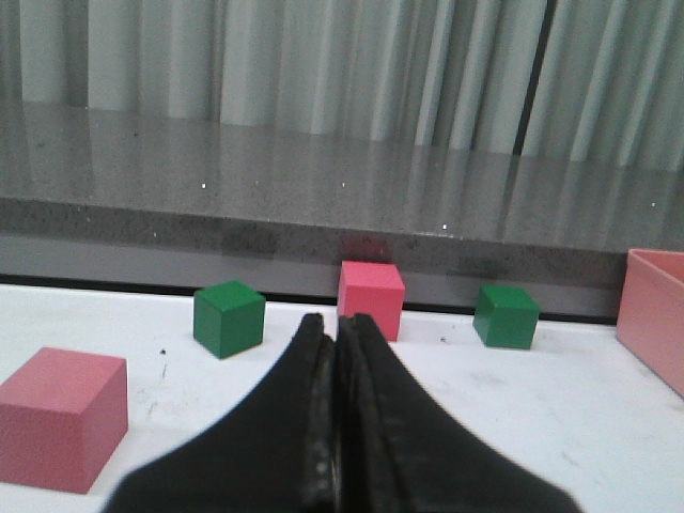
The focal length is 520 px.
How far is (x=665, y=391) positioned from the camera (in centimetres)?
50.8

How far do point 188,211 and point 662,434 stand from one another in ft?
1.601

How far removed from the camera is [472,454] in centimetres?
6.7

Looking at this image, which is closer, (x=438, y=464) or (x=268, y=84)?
(x=438, y=464)

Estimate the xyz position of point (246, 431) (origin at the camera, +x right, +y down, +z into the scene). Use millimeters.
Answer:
(-13, 27, 71)

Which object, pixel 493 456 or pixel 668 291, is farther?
pixel 668 291

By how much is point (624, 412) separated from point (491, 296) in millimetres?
156

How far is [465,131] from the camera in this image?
1.198 m

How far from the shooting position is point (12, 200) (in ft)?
1.759

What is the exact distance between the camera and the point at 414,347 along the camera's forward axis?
0.533m

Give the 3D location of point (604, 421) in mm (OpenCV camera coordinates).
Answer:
(224, 162, 454)

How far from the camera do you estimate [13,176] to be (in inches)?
23.54

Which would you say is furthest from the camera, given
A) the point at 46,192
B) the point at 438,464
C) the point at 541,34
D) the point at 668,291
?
the point at 541,34

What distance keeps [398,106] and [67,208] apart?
79.6 cm

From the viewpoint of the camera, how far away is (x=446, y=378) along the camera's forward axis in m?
0.486

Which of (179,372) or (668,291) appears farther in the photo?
(668,291)

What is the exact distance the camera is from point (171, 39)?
1078mm

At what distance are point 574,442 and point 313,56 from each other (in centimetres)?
91.8

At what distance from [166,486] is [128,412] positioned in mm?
385

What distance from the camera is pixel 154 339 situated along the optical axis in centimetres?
49.3

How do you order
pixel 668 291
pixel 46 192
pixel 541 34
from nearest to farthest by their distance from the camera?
pixel 668 291, pixel 46 192, pixel 541 34

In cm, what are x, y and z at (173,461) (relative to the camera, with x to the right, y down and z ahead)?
(-2.0, 2.7, 6.2)

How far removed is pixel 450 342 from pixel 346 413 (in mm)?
471
